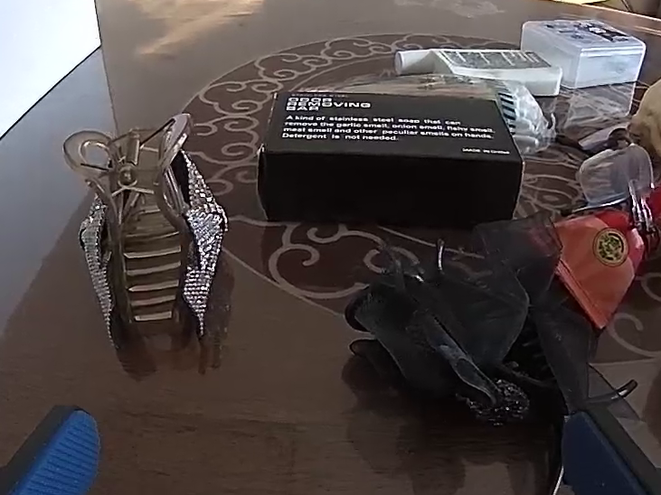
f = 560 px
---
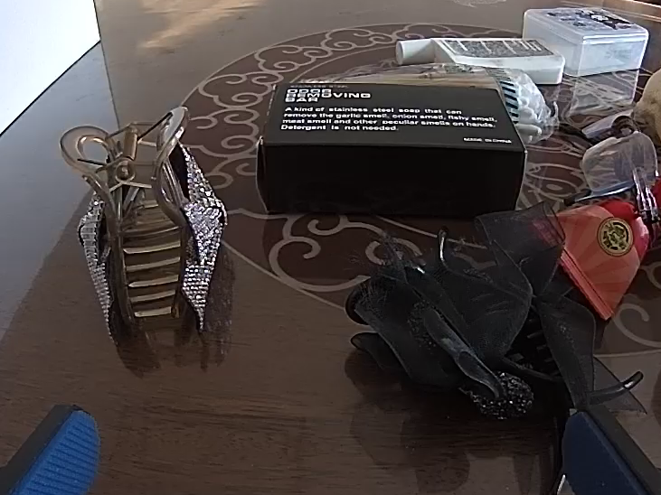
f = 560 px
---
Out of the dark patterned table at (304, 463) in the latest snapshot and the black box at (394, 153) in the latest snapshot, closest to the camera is the dark patterned table.
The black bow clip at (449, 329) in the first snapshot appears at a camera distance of 155 millimetres.
